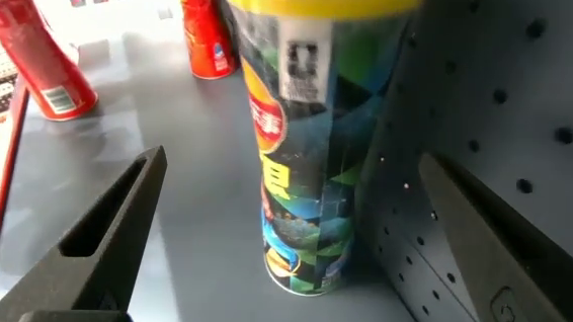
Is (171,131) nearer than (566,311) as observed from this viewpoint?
No

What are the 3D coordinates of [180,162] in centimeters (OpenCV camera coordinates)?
(-11.2, 0.2, 34.3)

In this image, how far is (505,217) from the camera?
0.295 feet

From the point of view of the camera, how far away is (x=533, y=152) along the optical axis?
118mm

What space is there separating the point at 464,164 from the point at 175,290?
8.61 inches

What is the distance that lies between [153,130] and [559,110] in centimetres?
36.2

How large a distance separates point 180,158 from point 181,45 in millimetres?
245

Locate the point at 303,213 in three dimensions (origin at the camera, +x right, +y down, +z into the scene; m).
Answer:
(0.008, 0.026, 0.168)

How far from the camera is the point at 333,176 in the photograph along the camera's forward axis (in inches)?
5.84

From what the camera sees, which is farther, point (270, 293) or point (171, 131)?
point (171, 131)

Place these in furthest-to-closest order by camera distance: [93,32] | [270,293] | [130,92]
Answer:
1. [93,32]
2. [130,92]
3. [270,293]

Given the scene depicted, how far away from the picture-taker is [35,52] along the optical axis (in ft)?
1.077

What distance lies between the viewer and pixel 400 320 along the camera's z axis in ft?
0.772

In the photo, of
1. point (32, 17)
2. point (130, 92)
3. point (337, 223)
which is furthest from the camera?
point (130, 92)

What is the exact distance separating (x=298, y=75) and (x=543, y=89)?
0.257ft

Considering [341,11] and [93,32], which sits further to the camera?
[93,32]

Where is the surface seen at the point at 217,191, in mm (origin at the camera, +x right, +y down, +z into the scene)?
(-67, 30, 315)

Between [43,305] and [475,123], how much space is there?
151 mm

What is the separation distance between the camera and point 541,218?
0.123 meters

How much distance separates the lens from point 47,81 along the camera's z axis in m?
0.351

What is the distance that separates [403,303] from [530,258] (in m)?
0.183

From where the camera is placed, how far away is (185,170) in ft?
1.101

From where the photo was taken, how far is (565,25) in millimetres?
98
